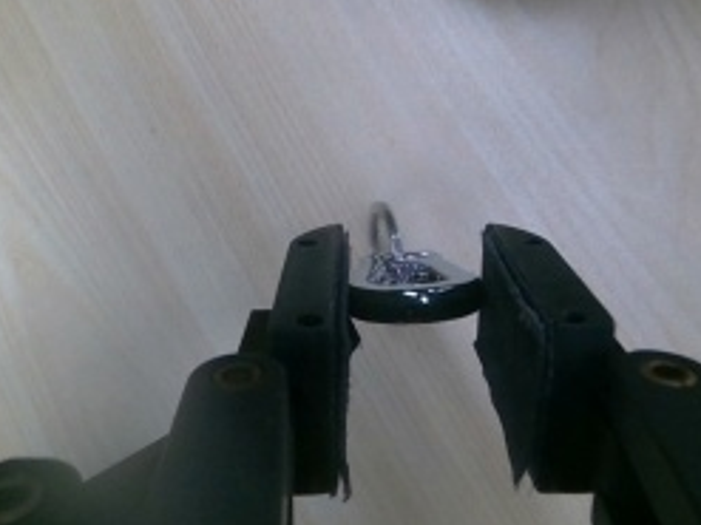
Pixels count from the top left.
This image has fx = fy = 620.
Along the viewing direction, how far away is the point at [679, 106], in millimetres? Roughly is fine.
Roughly 165 mm.
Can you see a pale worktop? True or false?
True.
